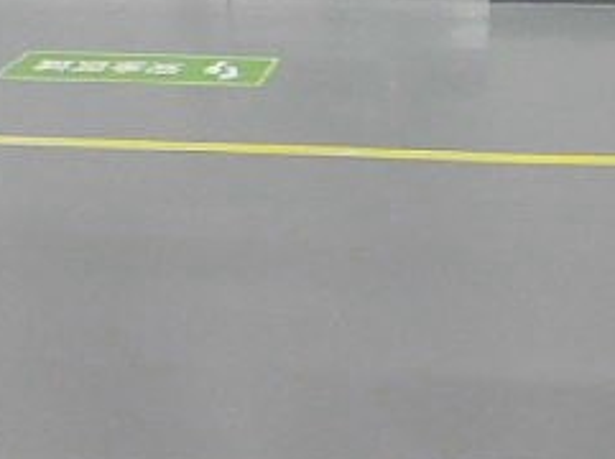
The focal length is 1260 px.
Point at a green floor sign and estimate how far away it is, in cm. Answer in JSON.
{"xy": [47, 67], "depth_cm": 339.1}
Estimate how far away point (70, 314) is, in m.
2.118
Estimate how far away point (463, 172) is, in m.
2.668
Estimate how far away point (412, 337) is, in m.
2.029
